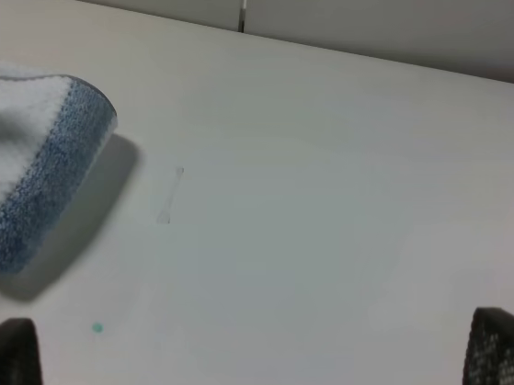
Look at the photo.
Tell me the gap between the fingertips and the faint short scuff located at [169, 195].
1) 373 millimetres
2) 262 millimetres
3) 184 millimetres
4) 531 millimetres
1)
